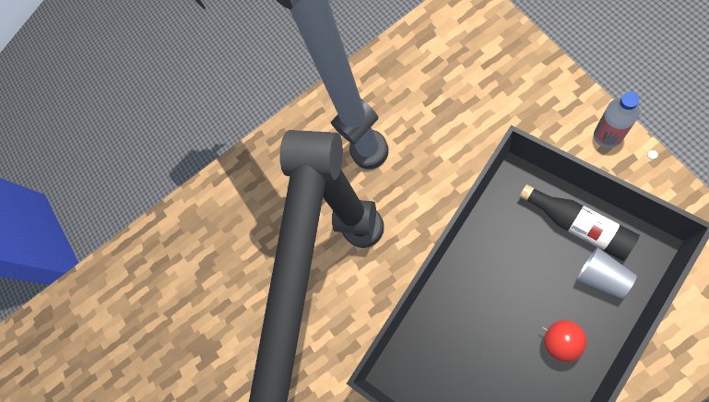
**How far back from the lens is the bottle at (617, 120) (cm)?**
102.1 cm

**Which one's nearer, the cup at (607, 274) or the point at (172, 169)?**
the cup at (607, 274)

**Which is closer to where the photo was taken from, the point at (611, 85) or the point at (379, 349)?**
the point at (379, 349)

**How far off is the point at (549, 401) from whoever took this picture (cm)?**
102.2 cm

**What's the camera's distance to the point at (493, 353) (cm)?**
106.6 cm

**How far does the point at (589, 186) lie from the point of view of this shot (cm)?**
108.4 cm

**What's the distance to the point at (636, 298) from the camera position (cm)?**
104.0 cm

